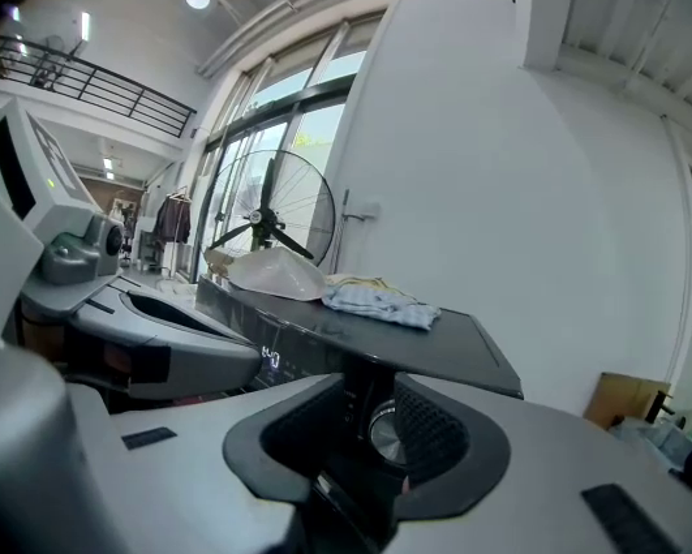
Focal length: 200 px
Which is closer to the camera if you compare pixel (495,313) and pixel (318,235)?
Answer: Pretty sure it's pixel (495,313).
Estimate the distance from the camera to pixel (194,359).
Answer: Its depth is about 0.083 meters.
What is the distance between the camera and pixel (248,361)?
Answer: About 0.106 meters.
closer one? pixel (438,256) / pixel (206,340)
Answer: Going with pixel (206,340).
pixel (484,340) further than 0.4 meters from cam
Write 1 for yes and 0 for no.
Answer: 0
Next, the distance between pixel (206,340) and pixel (318,235).
Answer: About 0.952 meters, straight-line.
